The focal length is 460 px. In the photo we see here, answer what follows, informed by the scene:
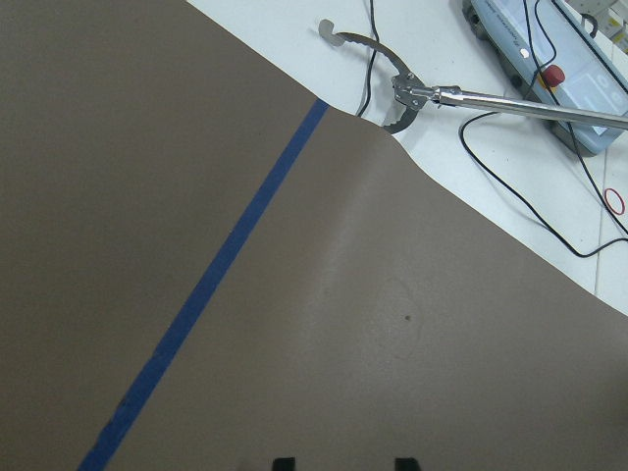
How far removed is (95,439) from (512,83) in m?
0.65

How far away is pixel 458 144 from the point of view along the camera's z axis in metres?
0.55

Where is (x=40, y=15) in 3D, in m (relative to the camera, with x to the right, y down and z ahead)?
(-0.160, -0.131, 0.265)

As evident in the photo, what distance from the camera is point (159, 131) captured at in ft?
0.89

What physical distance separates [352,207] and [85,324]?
0.575 feet

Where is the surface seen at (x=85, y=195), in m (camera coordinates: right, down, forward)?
(-0.119, -0.022, 0.238)

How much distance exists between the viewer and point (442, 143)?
0.54 meters

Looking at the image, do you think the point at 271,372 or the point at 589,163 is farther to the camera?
the point at 589,163

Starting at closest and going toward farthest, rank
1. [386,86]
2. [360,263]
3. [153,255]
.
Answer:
1. [153,255]
2. [360,263]
3. [386,86]

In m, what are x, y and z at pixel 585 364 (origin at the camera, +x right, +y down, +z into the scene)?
(0.209, 0.098, 0.351)

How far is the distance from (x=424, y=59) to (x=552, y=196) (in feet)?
0.80

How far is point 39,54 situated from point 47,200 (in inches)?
3.59

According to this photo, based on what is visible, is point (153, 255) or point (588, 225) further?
point (588, 225)

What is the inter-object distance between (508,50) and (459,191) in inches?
9.97

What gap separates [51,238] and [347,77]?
378 millimetres

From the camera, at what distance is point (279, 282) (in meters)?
0.27

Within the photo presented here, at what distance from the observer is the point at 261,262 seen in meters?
0.27

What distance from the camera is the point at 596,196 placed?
0.63 metres

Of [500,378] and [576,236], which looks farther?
[576,236]

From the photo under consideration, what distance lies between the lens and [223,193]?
273 millimetres

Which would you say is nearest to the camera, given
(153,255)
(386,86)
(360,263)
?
(153,255)

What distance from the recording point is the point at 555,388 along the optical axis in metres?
0.33

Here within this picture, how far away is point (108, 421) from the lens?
0.677 feet
